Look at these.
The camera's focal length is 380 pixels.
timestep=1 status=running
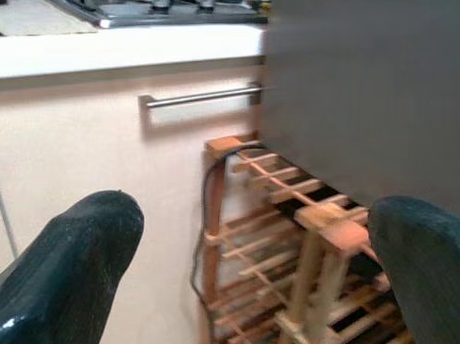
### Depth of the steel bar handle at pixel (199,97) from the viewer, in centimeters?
53.5

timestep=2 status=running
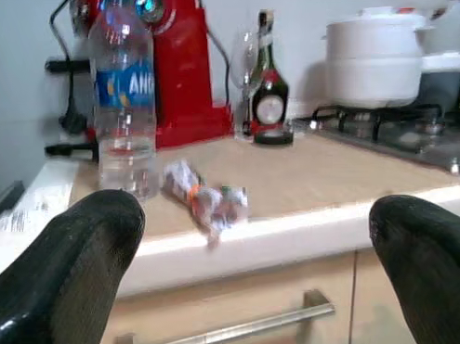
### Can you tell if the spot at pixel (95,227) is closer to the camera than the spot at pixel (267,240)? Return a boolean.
true

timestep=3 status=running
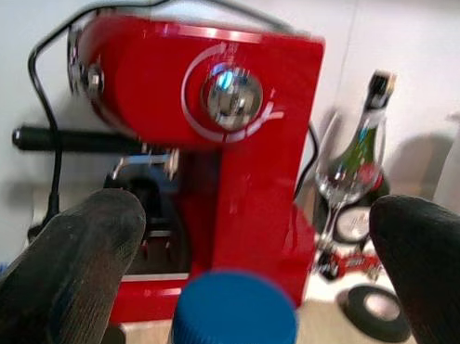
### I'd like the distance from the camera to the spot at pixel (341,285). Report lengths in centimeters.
45.9

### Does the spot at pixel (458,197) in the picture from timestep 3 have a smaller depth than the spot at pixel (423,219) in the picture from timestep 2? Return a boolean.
false

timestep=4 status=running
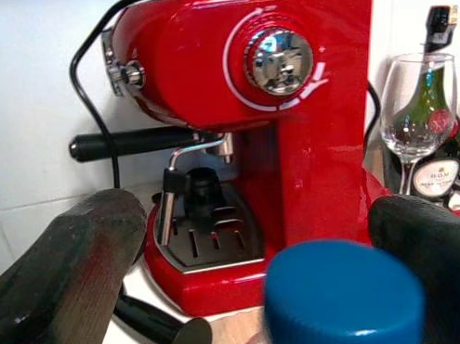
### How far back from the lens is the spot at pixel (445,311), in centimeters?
6.8

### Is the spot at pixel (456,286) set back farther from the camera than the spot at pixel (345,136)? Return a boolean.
false

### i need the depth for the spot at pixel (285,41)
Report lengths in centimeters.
26.7

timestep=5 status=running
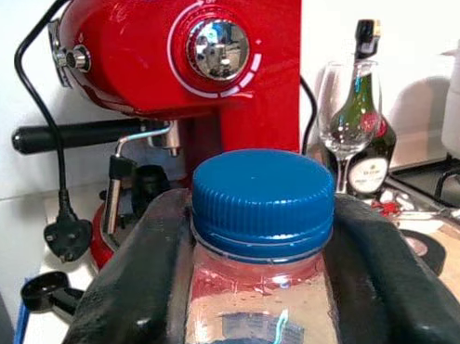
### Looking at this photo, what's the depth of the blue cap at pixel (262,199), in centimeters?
7.0

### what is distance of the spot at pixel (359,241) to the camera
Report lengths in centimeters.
7.1

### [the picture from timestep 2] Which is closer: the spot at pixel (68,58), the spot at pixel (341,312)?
spot at pixel (341,312)

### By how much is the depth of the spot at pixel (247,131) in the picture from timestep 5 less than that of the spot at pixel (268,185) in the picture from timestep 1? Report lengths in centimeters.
19.7

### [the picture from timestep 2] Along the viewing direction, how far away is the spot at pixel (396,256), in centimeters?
9.0

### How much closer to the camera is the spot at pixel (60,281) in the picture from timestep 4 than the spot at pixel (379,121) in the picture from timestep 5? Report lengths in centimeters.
43.9

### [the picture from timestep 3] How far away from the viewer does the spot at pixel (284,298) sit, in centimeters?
10.5

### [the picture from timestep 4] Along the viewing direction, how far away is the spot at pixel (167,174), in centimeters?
34.6

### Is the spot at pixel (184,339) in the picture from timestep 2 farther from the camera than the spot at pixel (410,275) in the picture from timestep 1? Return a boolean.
true

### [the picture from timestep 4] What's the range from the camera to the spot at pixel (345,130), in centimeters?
32.1

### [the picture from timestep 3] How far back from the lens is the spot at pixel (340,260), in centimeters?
47.6

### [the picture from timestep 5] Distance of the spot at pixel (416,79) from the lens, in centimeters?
63.8

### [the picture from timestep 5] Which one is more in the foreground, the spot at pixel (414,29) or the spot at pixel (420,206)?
spot at pixel (420,206)

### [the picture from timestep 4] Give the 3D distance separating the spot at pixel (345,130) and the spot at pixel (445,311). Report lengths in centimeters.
26.6

